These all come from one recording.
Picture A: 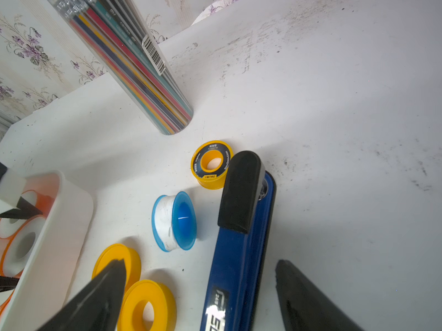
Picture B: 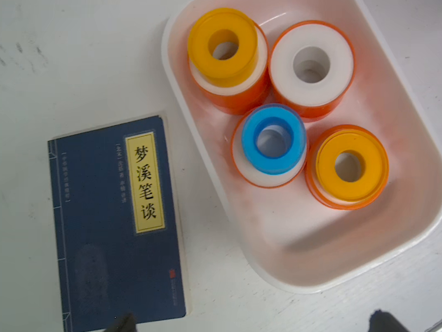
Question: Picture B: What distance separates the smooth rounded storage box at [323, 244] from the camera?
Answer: Approximately 26.1 cm.

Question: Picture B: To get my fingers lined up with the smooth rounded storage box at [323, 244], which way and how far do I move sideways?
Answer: It comes to 5.8 cm right.

